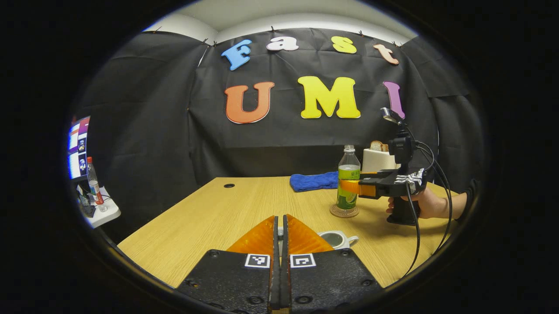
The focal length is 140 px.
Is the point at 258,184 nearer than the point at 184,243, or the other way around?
the point at 184,243

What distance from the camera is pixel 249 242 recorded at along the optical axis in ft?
0.292

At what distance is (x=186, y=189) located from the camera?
739 mm

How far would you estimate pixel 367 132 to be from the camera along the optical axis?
665 millimetres

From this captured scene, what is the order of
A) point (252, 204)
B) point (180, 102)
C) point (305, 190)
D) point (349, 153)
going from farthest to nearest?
point (180, 102) → point (305, 190) → point (252, 204) → point (349, 153)

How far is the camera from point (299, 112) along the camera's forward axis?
0.716 m

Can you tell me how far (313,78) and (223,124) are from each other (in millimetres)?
624

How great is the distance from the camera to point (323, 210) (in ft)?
1.240

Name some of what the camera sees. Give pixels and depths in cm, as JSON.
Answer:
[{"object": "tabletop", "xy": [209, 213], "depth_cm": 35.7}]

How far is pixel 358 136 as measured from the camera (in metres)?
0.678

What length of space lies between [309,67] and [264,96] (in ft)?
1.166

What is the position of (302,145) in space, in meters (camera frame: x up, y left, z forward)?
(0.083, -0.119, 0.728)

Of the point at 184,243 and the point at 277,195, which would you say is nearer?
the point at 184,243

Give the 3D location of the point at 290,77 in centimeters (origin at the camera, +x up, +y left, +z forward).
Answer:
(55.5, -6.4, 69.8)

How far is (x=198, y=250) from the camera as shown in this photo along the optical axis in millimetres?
188

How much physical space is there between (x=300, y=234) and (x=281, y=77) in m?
0.883

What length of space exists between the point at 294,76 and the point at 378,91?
0.539 meters

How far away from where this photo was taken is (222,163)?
813 mm
